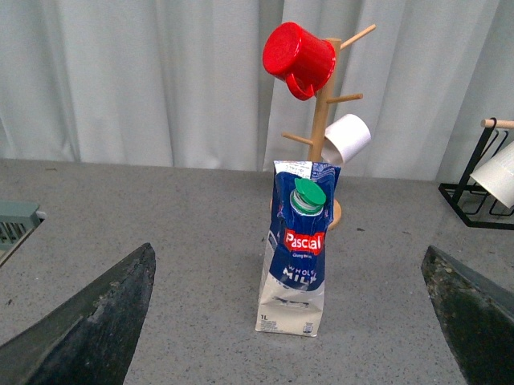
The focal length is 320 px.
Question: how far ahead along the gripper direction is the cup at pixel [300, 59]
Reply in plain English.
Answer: Depth-wise, along the approach, the cup at pixel [300, 59] lies in front of the fingers by 33.7cm.

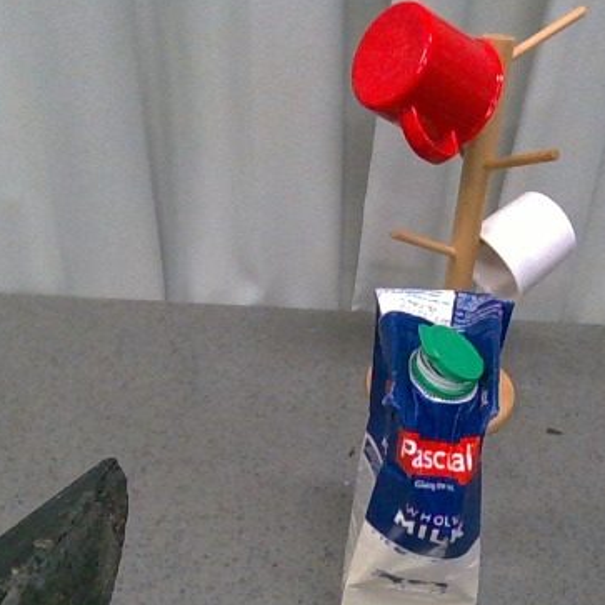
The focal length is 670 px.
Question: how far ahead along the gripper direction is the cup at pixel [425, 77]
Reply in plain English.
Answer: Depth-wise, along the approach, the cup at pixel [425, 77] lies in front of the fingers by 33.6cm.

